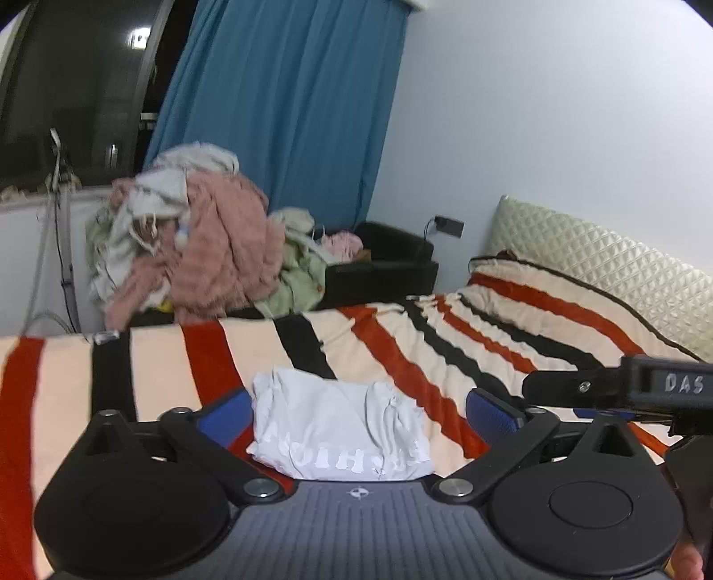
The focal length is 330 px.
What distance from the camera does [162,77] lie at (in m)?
1.215

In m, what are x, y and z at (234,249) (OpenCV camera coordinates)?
(-0.510, -0.247, 1.254)

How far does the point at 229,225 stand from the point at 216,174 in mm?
270

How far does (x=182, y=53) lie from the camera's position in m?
1.079

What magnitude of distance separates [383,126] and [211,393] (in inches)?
76.77

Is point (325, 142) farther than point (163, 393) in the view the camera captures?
Yes

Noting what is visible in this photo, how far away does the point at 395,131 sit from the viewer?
6.061 ft

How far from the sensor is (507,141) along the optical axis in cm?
133.3

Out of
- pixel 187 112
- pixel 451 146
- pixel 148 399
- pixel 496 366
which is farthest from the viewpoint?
pixel 451 146

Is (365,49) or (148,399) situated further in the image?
(365,49)

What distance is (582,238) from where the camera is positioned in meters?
1.120

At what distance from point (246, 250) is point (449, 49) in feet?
5.291

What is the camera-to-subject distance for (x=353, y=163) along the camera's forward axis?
205.8cm

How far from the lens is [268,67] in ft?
4.675

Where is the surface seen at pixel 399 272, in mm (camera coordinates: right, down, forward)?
(196, -197, 1693)

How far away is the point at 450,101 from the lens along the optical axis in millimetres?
1522

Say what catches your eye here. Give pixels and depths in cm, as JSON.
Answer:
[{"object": "blue curtain", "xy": [285, 106], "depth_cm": 160.9}, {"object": "striped blanket", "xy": [445, 352], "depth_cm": 95.1}, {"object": "quilted pillow", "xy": [592, 267], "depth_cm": 109.8}, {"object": "white shirt", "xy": [338, 428], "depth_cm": 56.2}]

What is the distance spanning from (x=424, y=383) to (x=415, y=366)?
0.074m
